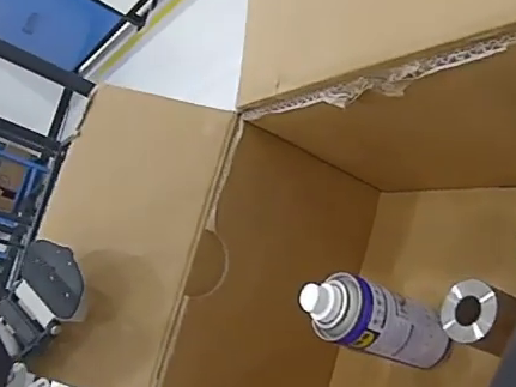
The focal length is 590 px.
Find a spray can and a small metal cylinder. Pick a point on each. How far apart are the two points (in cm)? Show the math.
Spray can: at (351, 312), depth ≈ 34.2 cm
Small metal cylinder: at (478, 316), depth ≈ 34.1 cm
Offset in the image plane ≈ 7.4 cm
Depth offset = 34.2 − 34.1 = 0.1 cm
Straight-line distance = √(offset in the image plane² + depth offset²) = √(7.4² + 0.1²) = 7.4 cm
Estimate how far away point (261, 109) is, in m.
0.412
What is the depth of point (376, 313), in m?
0.349
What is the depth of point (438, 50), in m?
0.272
